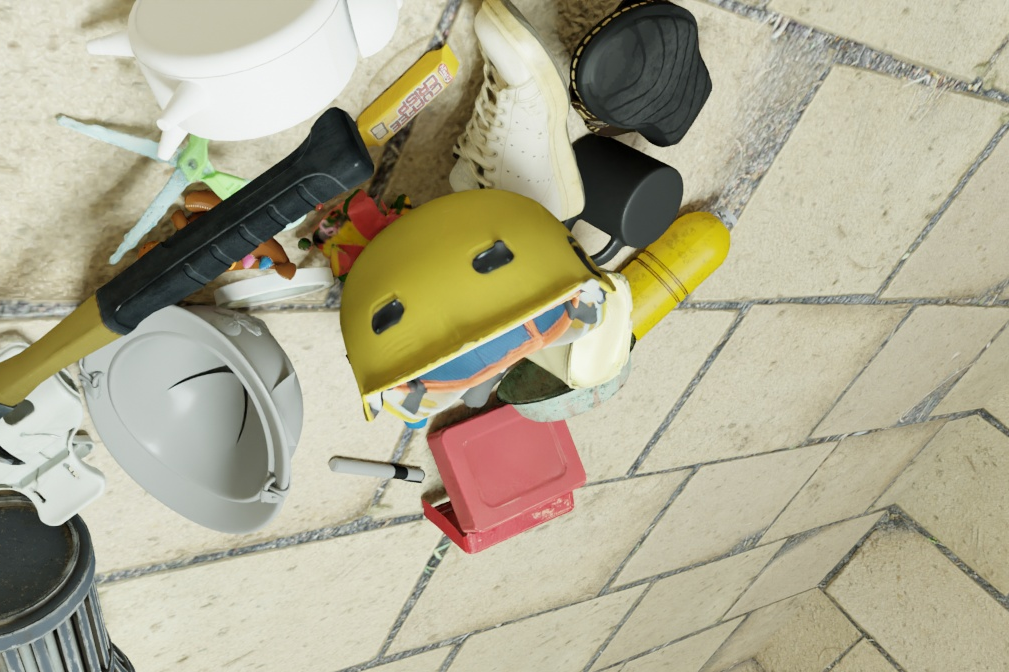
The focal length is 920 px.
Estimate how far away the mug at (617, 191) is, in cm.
84.0
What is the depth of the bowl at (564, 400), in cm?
96.9
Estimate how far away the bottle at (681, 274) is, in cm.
100.2
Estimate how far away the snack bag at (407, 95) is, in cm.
69.5
